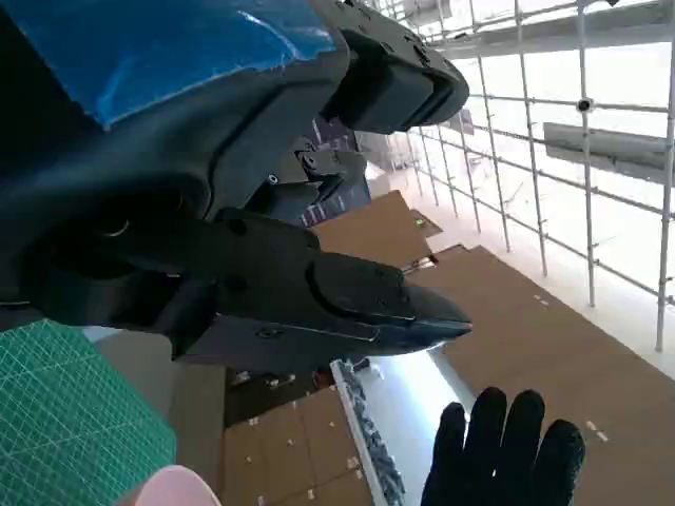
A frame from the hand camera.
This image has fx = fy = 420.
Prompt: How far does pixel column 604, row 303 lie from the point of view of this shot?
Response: 2.72 meters

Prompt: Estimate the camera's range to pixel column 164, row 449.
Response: 0.48 meters

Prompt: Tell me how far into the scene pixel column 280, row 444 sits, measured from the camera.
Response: 2.30 meters

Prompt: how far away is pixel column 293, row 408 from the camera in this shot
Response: 2.53 meters

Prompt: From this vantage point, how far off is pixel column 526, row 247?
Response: 3.54 meters

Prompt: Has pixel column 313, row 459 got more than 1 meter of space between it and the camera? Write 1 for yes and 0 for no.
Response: 1

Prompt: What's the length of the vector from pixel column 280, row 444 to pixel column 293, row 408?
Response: 0.26 meters

